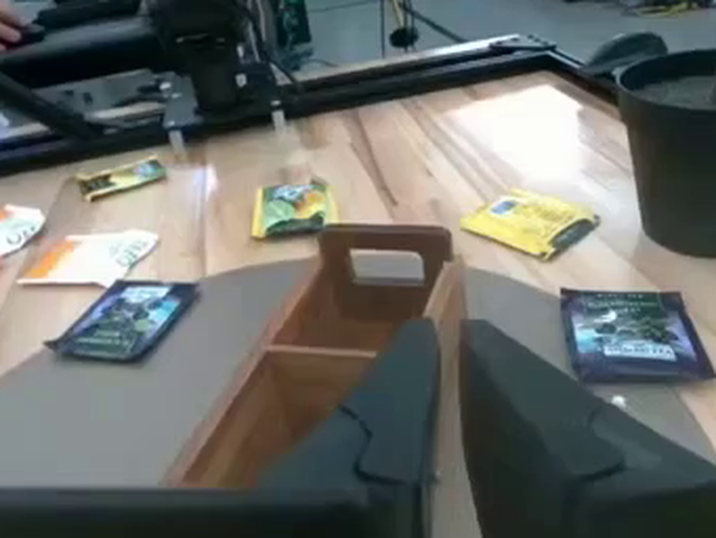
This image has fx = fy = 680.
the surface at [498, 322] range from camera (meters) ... 0.376
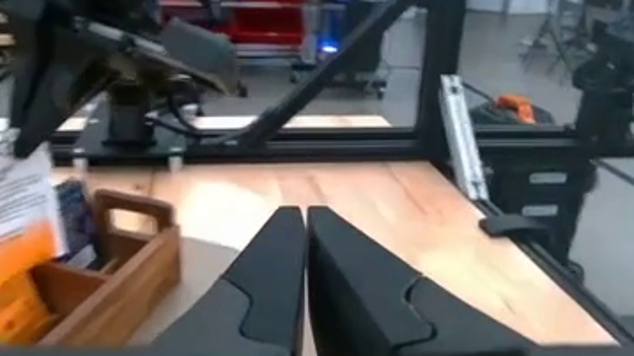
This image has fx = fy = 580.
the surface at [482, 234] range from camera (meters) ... 0.558
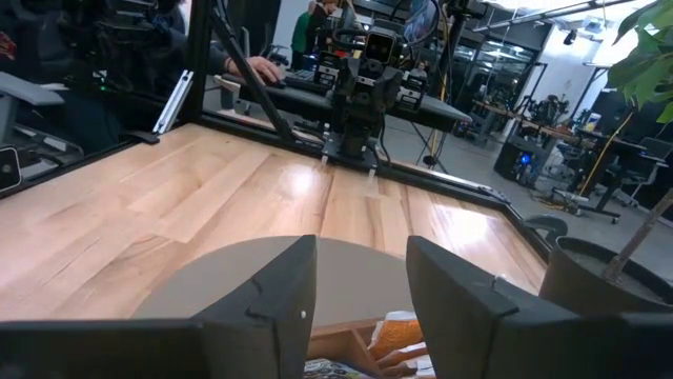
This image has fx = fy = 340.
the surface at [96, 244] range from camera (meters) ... 0.331
